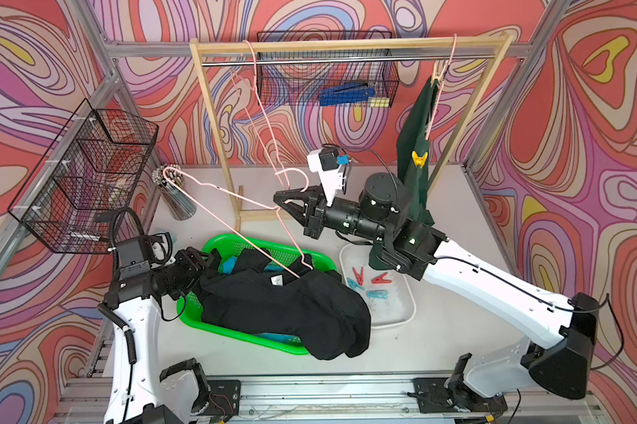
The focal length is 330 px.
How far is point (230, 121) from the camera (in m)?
1.124
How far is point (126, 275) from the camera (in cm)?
59.2
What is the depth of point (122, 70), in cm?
97.1
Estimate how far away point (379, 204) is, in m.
0.477
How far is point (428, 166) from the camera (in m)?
0.957
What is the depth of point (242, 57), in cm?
96.0
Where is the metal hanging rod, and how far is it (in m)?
(313, 61), 0.632 m
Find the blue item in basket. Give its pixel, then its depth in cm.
(338, 94), 83.6 cm
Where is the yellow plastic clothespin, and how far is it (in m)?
(420, 160), 0.645 m
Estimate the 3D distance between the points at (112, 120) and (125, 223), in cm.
32.5
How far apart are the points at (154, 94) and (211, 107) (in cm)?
44.8
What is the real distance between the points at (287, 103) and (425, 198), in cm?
53.8
